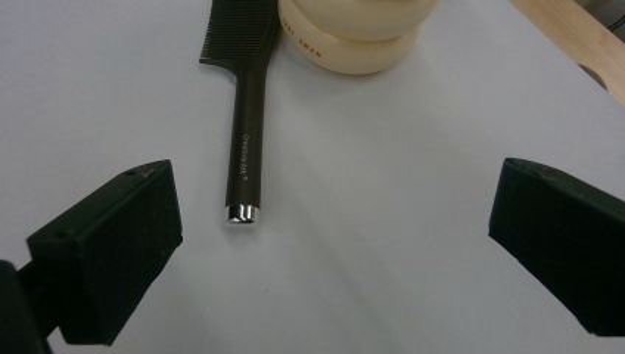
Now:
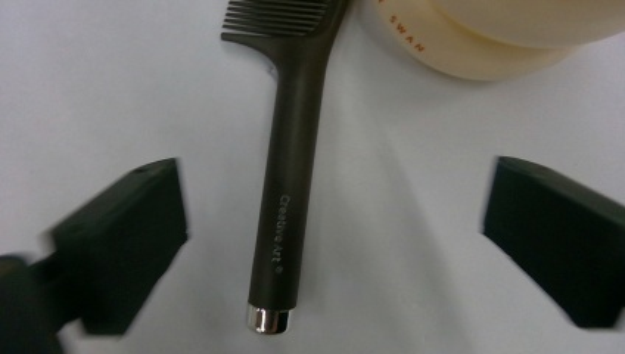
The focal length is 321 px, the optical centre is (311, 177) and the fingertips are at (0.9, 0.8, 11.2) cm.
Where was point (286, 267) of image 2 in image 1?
[250, 177]
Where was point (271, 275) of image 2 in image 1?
[240, 182]
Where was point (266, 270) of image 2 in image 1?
[236, 180]
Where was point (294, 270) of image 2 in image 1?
[255, 180]
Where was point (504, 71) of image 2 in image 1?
[372, 63]
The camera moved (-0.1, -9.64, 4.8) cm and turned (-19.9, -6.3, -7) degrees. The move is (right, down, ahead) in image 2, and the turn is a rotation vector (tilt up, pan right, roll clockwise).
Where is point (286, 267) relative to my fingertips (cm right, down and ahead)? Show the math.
Match in image 1: (250, 177)
Lens distortion: small
Corrected for the turn = (250, 177) rotated by (19.9, 6.3, 7) degrees = (291, 56)
Parallax in y = 56 - 267 = -211 px
Pixels from centre = 56 - 177 = -121 px
Depth = (focal length * move down - pixels from centre * move ahead) / parallax = (321 * (-9.64) - (-121) * 4.8) / (-211) = (-3094.44 - (-580.8)) / (-211) = -2513.64 / (-211) = 11.9 cm
Right of the camera = (x - centre x) * depth / focal length = (286 - 311) * 11.9 / 321 = -0.9 cm
Down from the camera = (y - centre y) * depth / focal length = (267 - 177) * 11.9 / 321 = 3.3 cm
Offset = (right, down, depth) - fingertips = (-0.9, 3.3, 11.9) - (0.9, 0.8, 11.2) = (-1.8, 2.5, 0.7) cm
Would closing now pinch that exact spot? no
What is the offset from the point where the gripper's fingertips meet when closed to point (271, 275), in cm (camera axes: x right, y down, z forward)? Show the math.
Match in image 1: (240, 182)
Lens distortion: small
Corrected for the turn = (240, 182) rotated by (19.9, 6.3, 7) degrees = (280, 60)
Parallax in y = 60 - 275 = -215 px
Pixels from centre = 60 - 177 = -117 px
Depth = (focal length * move down - pixels from centre * move ahead) / parallax = (321 * (-9.64) - (-117) * 4.8) / (-215) = (-3094.44 - (-561.6)) / (-215) = -2532.84 / (-215) = 11.8 cm
Right of the camera = (x - centre x) * depth / focal length = (271 - 311) * 11.8 / 321 = -1.5 cm
Down from the camera = (y - centre y) * depth / focal length = (275 - 177) * 11.8 / 321 = 3.6 cm
Offset = (right, down, depth) - fingertips = (-1.5, 3.6, 11.8) - (0.9, 0.8, 11.2) = (-2.4, 2.8, 0.6) cm
Would closing now pinch that exact spot? no
